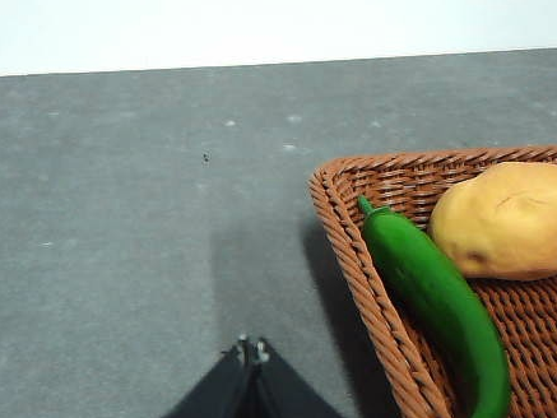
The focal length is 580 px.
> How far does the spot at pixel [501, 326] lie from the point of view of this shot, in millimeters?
302 millimetres
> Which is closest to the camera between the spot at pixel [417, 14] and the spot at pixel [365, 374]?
the spot at pixel [365, 374]
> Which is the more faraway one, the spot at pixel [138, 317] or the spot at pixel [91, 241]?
the spot at pixel [91, 241]
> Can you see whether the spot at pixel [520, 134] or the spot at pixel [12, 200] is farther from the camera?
the spot at pixel [520, 134]
